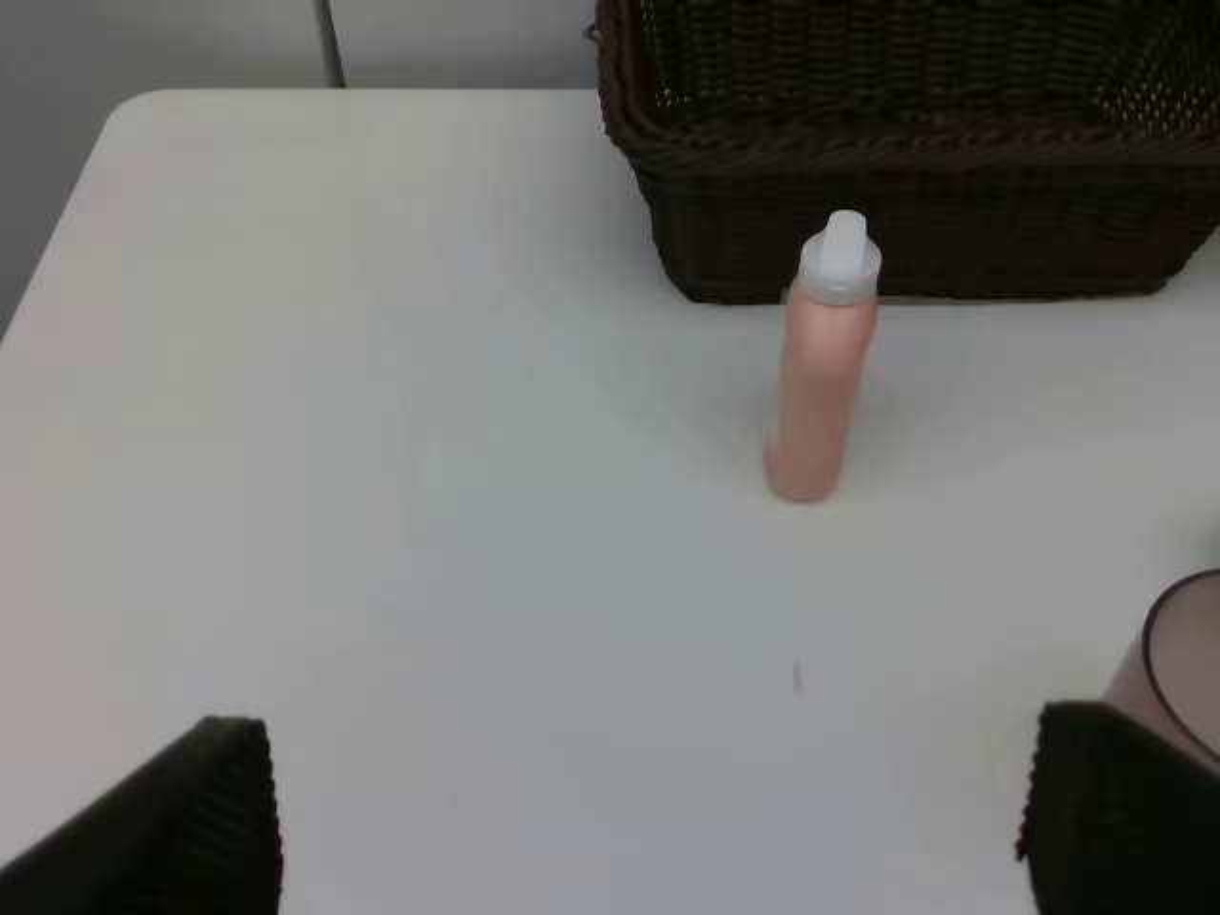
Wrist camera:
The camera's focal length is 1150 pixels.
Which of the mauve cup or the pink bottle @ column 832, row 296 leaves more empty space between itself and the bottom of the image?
The pink bottle
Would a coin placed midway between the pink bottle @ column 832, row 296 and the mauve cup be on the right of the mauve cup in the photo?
No
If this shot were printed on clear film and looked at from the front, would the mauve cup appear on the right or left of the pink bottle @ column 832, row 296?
Right
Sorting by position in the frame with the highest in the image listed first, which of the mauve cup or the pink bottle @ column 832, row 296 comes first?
The pink bottle
